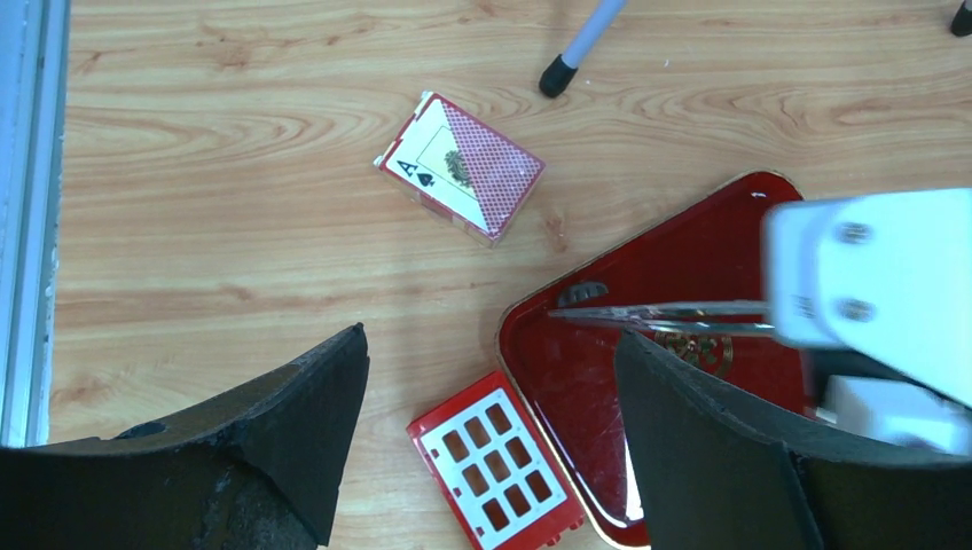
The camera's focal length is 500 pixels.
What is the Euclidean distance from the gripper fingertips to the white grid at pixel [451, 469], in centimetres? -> 15.8 centimetres.
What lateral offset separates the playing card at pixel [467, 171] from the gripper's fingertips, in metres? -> Left 0.017 metres.
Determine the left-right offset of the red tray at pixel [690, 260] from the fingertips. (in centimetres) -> Right 13.6 centimetres.
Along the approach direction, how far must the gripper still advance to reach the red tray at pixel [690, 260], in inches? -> 5.7 inches.
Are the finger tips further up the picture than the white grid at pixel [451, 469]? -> Yes.
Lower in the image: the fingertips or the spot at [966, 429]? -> The spot at [966, 429].
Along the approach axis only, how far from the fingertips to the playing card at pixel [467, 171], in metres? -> 0.177 metres.
